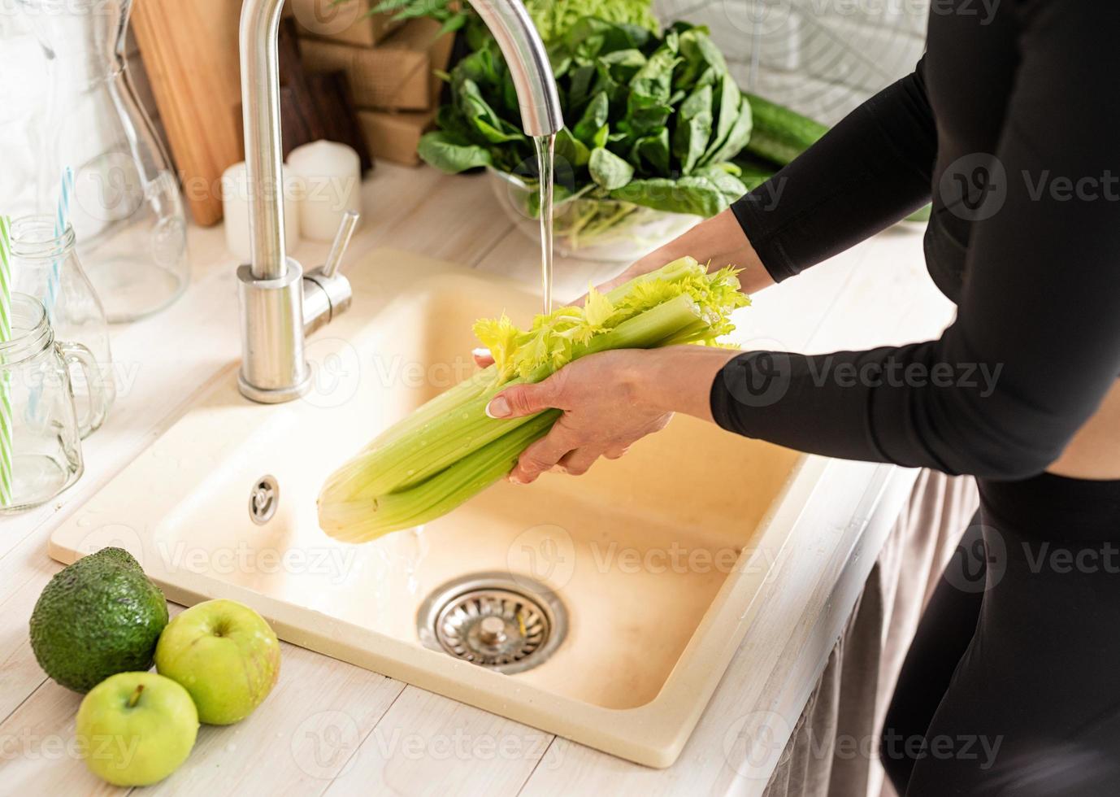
- Which one is physically bigger: the glass jar at (x=65, y=302), or the celery bunch?
= celery bunch
- What's the distance from my viewpoint to the drinking straw at (x=59, y=233) in m? A rough figure will do.
= 1.4
- Exceeds 0.12 meters in width: the celery bunch? Answer yes or no.
= no
- How far from the camera would you say the cucumber at (x=784, y=142) is in m? A rough figure will do.
= 1.7
- How far from the camera would you say the celery bunch is in m? A rough figure will do.
= 1.3
